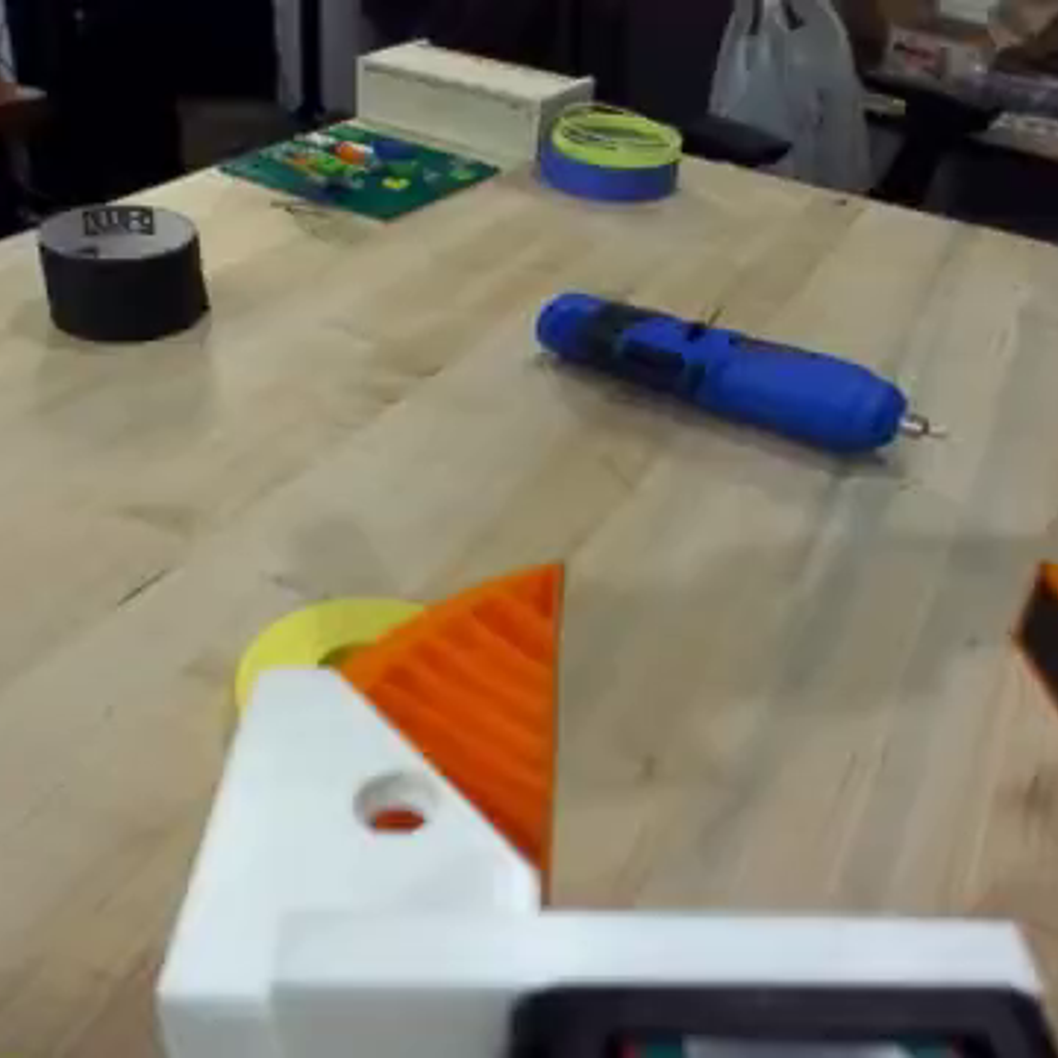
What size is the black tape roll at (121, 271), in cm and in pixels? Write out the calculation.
Real span: about 8.2 cm
Edges: (45, 282), (202, 262)
Apparent span = sqrt((202 - 45)^2 + (282 - 262)^2) = 158 px
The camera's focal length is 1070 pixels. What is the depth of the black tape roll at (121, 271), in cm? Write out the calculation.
Distance = focal length * real span / apparent span = 1070 * 8.2 / 158 = 55.5 cm
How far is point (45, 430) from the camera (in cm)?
50.8
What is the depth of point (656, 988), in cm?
9.5
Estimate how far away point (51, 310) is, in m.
0.586
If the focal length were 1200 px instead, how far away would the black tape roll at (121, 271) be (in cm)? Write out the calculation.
Distance = focal length * real span / apparent span = 1200 * 8.2 / 158 = 62.3 cm
